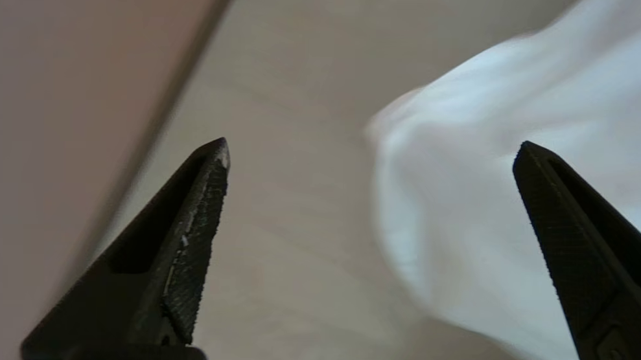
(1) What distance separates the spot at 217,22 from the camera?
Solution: 82.1 cm
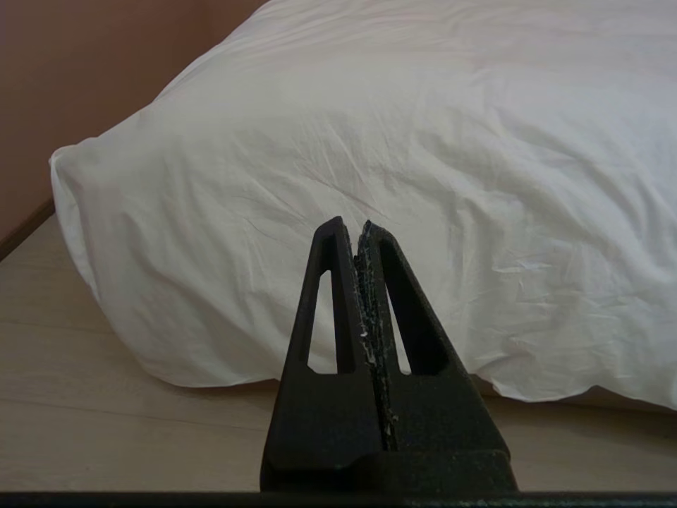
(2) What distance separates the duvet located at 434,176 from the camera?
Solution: 57.0 cm
